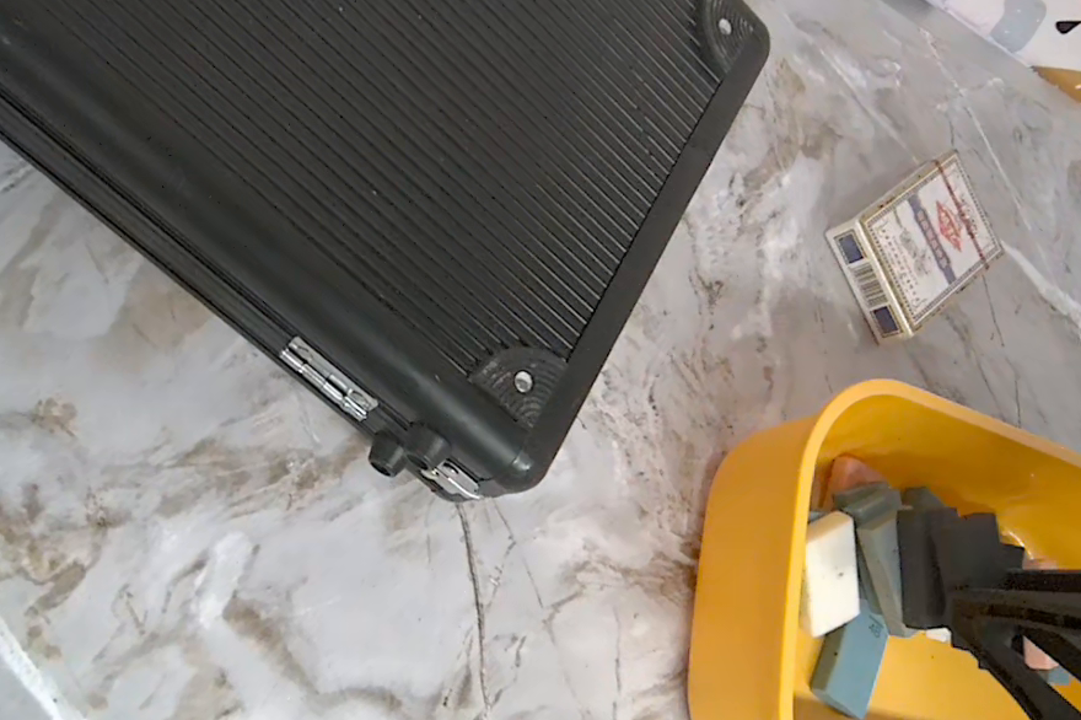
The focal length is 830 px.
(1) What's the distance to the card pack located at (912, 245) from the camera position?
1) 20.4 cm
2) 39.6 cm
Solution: 2
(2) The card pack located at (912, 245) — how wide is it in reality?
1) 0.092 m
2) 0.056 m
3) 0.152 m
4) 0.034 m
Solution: 2
